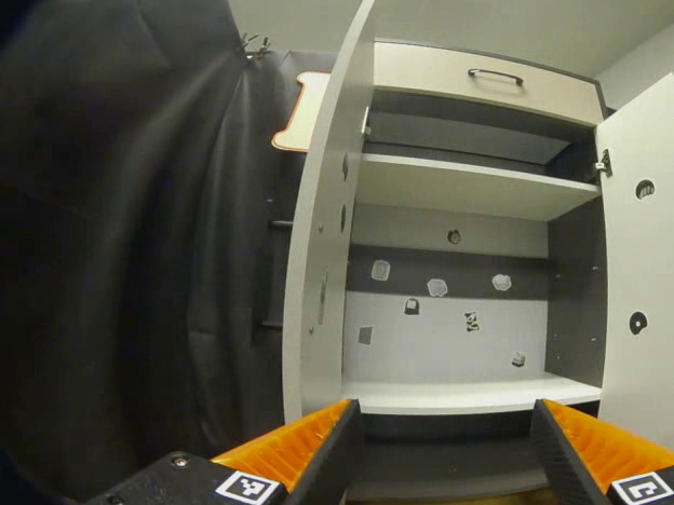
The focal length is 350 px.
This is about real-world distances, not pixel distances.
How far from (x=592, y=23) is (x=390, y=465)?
2297 mm

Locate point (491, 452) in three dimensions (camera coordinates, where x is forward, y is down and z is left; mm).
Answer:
(549, 479, -279)

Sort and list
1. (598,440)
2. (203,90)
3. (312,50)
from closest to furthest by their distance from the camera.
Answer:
1. (598,440)
2. (203,90)
3. (312,50)

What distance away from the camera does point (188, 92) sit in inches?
26.01

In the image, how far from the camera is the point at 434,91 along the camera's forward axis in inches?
20.99

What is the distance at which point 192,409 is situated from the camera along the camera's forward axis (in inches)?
27.00

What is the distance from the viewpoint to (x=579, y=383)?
48.2 centimetres

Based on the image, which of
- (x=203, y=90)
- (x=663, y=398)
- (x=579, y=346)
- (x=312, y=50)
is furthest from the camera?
(x=312, y=50)

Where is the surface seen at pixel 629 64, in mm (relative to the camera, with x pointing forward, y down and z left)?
(1184, -1328, -1585)

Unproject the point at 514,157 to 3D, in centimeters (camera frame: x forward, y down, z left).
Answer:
(69.8, -26.0, -40.1)

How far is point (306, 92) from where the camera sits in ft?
2.89

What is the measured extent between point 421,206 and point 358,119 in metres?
0.36

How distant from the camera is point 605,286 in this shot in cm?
44.5

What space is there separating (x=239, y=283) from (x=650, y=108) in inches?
36.22

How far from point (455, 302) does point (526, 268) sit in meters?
0.20

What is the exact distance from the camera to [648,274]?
330mm

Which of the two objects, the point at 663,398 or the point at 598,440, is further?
the point at 663,398

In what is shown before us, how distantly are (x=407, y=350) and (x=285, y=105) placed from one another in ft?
2.58

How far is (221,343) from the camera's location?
30.74 inches

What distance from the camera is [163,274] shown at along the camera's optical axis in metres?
0.67

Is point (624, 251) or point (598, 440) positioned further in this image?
point (624, 251)

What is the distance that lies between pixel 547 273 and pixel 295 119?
2.579ft
